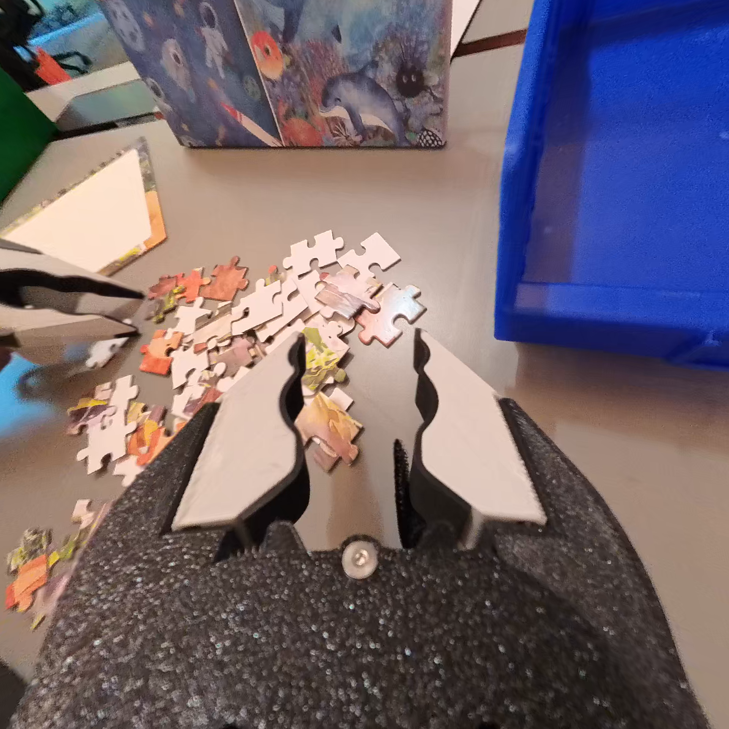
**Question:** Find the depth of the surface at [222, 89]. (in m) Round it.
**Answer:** 0.27 meters.

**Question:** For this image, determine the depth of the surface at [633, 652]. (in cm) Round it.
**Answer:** 4 centimeters.

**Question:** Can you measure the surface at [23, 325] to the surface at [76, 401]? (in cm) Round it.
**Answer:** 7 centimeters.

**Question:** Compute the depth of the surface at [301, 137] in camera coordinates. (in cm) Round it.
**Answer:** 27 centimeters.

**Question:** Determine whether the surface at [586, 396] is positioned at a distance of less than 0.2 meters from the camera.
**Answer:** Yes.

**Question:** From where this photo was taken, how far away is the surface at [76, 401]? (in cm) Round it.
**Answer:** 24 centimeters.

